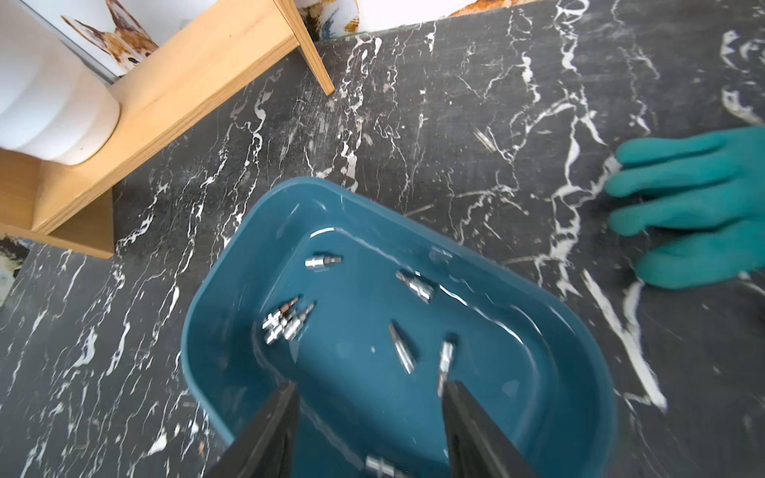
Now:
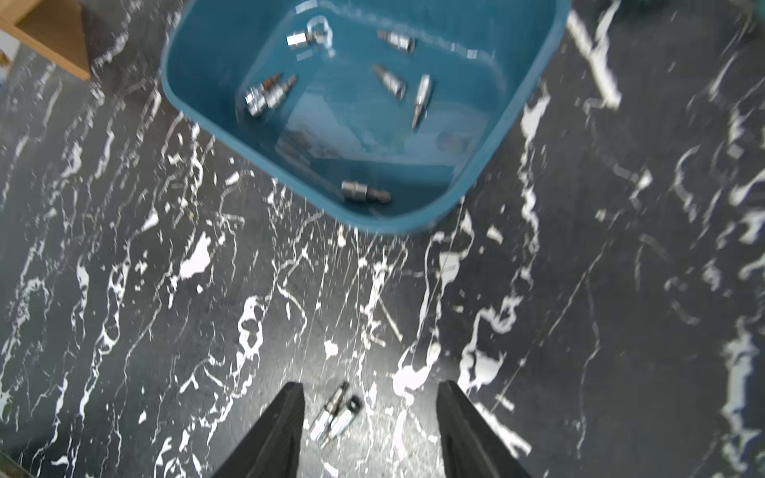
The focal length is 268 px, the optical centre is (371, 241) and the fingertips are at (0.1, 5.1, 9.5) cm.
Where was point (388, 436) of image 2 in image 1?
out of view
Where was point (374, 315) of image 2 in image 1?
out of view
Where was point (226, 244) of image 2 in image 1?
out of view
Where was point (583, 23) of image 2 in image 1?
[608, 297]
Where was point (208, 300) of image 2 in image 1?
out of view
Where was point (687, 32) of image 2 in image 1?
[724, 330]
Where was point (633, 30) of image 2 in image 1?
[662, 317]
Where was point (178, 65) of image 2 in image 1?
[198, 323]
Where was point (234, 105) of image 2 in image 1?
[251, 329]
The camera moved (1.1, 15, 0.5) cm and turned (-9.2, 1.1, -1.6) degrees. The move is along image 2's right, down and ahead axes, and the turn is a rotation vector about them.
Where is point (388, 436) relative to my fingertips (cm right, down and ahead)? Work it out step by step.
In image 1: out of view, so can't triangulate
Depth by eye ≈ 17.1 cm
Right of the camera ≈ 1.1 cm
Down from the camera ≈ 11.6 cm
From the fingertips = (right, down, depth) − fingertips = (1.1, 11.6, 17.1) − (0.1, 5.1, 9.5) = (1.0, 6.5, 7.6) cm
Would the fingertips close on that exact spot? no
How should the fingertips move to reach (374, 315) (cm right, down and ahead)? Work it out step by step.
In image 1: out of view, so can't triangulate
Depth by eye ≈ 18.8 cm
Right of the camera ≈ 0.2 cm
Down from the camera ≈ 4.8 cm
From the fingertips = (right, down, depth) − fingertips = (0.2, 4.8, 18.8) − (0.1, 5.1, 9.5) = (0.1, -0.3, 9.3) cm
Would the fingertips close on that exact spot? no
